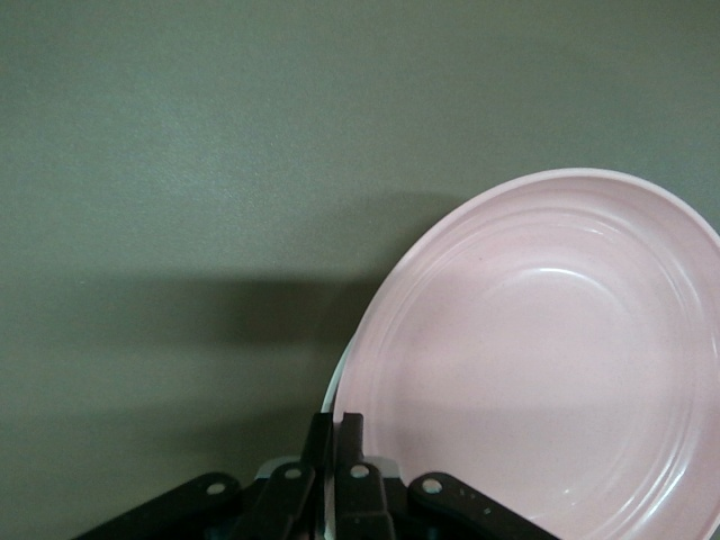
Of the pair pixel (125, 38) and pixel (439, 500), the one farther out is pixel (125, 38).
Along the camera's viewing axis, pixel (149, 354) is 18 centimeters out.
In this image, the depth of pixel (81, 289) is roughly 17 centimeters.
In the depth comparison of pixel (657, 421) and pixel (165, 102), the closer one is pixel (165, 102).
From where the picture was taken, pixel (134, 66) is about 17 centimeters away.
